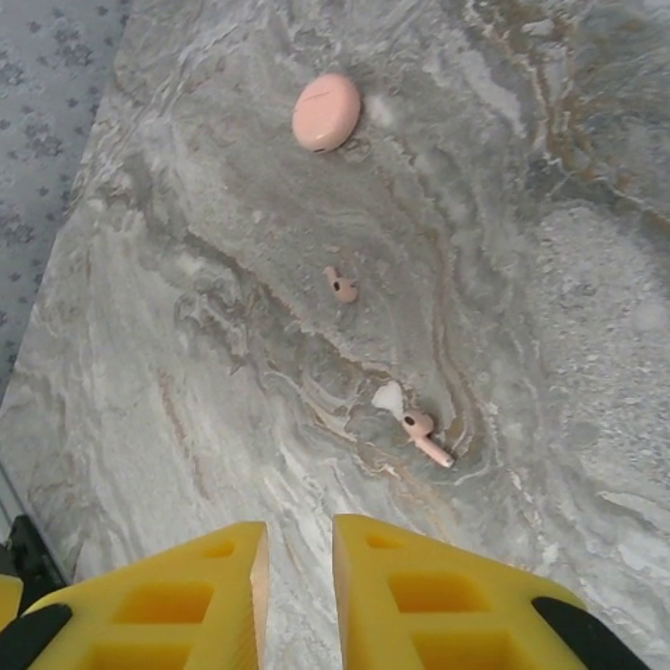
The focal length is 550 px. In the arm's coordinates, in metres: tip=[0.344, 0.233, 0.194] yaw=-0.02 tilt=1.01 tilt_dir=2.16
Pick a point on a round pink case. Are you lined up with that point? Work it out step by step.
Round pink case: at (327, 112)
Spot straight below the gripper: (596, 521)
Gap right in the picture ~ -0.104 m
Gap up in the picture ~ 0.245 m
Picture right, in the arm's axes = (cos(yaw), sin(yaw)) = (cos(-0.02), sin(-0.02)) = (1.000, -0.020)
Picture up, in the arm's axes = (-sin(yaw), cos(yaw)) = (0.020, 1.000)
Move = gap right * picture right + gap up * picture up = -0.104 * (1.000, -0.020) + 0.245 * (0.020, 1.000) = (-0.099, 0.247) m
New position = tip + move = (0.344, 0.233) + (-0.099, 0.247) = (0.245, 0.480) m
Distance to move = sqrt((-0.099)**2 + 0.247**2) = 0.266 m
Lined up (within 0.02 m)? 0.266 >= 0.02, so no
